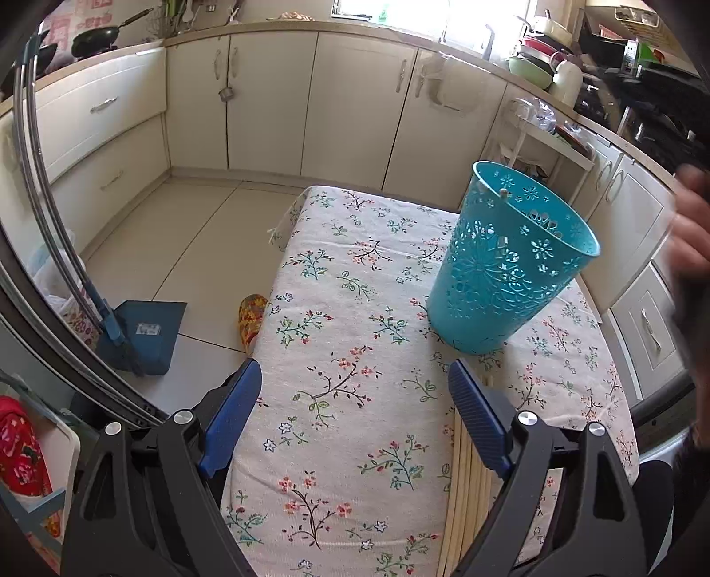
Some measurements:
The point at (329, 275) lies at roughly 29.4 centimeters from the camera.
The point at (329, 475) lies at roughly 16.3 centimeters from the camera.
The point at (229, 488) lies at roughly 13.9 centimeters from the camera.
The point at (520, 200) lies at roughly 23.4 centimeters from the camera.
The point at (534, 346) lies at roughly 27.9 centimeters from the camera.
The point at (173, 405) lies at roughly 51.5 centimeters from the camera.
